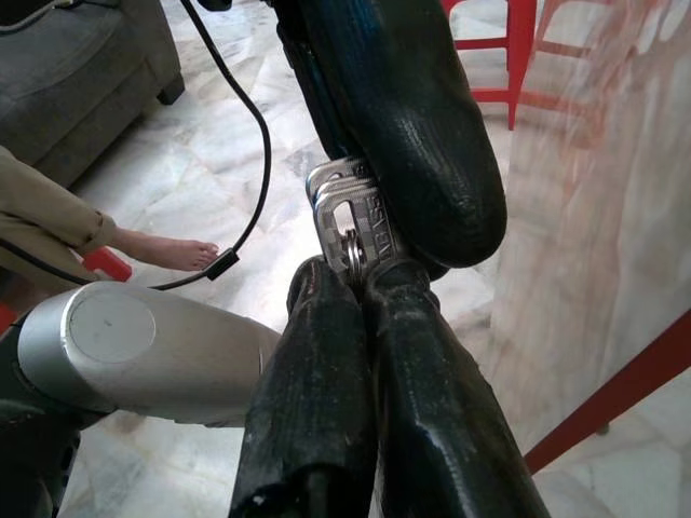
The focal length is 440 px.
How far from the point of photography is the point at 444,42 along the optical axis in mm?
92

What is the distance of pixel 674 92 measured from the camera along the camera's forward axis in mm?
207

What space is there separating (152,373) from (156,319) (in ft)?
0.108

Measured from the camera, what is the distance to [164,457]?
0.897m

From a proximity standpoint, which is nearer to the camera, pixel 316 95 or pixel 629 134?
pixel 316 95

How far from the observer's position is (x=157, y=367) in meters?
0.262

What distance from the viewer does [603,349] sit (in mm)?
242

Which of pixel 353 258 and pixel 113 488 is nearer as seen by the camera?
pixel 353 258

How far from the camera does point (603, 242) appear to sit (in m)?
0.279

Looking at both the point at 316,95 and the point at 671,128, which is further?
the point at 671,128

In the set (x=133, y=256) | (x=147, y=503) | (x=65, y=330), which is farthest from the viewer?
(x=133, y=256)

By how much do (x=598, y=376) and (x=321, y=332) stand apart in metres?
0.235

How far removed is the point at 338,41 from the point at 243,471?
0.083m

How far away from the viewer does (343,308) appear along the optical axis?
0.069 m

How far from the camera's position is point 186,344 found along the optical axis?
0.278 metres

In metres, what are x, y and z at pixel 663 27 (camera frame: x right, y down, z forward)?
(0.177, -0.127, 0.239)

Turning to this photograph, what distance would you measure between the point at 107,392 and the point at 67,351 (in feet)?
0.108

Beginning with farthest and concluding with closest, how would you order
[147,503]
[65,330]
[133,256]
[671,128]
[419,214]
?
1. [133,256]
2. [147,503]
3. [65,330]
4. [671,128]
5. [419,214]

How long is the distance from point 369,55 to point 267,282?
1029 millimetres

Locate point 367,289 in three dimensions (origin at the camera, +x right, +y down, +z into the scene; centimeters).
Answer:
(0.4, 0.7, 8.5)

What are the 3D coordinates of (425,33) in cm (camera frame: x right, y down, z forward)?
(1.7, -4.6, 9.0)

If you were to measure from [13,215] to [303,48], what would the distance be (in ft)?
3.236

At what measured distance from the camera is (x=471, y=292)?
3.293 feet
